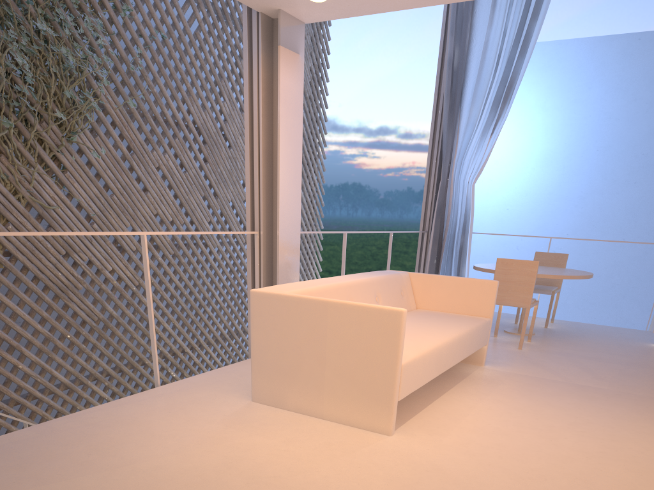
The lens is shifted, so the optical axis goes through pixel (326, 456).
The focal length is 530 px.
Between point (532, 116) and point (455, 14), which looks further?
point (532, 116)

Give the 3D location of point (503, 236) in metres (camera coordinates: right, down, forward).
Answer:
(3.01, -3.74, 8.95)

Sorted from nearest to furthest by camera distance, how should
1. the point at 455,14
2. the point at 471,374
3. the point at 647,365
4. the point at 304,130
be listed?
the point at 471,374 < the point at 647,365 < the point at 455,14 < the point at 304,130

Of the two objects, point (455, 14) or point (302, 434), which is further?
point (455, 14)

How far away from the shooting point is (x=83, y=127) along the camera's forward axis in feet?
9.48

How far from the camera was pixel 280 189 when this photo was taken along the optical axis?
76.8 inches

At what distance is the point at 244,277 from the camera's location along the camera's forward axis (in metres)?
4.62

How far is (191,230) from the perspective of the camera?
3861 mm

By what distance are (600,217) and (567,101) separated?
177 cm

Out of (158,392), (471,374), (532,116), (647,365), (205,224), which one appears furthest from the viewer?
(532,116)

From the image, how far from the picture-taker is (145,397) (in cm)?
169

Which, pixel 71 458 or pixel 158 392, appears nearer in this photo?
pixel 71 458

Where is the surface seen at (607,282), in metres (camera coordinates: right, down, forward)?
(4.49, -2.78, 8.41)

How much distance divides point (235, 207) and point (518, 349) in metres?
2.85

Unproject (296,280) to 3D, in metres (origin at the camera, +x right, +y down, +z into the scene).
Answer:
(-0.13, -0.73, 2.18)

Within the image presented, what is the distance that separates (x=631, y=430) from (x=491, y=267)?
1514mm

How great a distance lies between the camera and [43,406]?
4.56m

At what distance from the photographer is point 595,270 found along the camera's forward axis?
8.44 m

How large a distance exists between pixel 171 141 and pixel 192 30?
2363 mm

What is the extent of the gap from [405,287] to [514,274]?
0.62 metres

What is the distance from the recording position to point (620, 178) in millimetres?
7880

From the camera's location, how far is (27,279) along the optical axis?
278cm

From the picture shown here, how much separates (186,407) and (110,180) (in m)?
2.29
